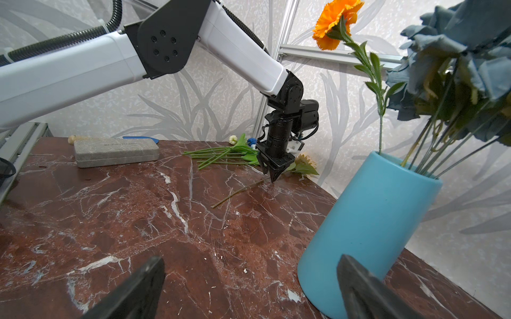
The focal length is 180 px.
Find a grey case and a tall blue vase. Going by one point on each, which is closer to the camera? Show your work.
Grey case: at (96, 152), depth ≈ 38.7 cm
Tall blue vase: at (370, 225), depth ≈ 20.6 cm
Depths: 20.6 < 38.7
Answer: tall blue vase
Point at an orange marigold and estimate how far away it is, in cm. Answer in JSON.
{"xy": [329, 19], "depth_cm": 27.2}
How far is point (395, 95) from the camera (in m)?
0.252
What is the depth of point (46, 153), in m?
0.390
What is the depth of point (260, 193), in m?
0.484
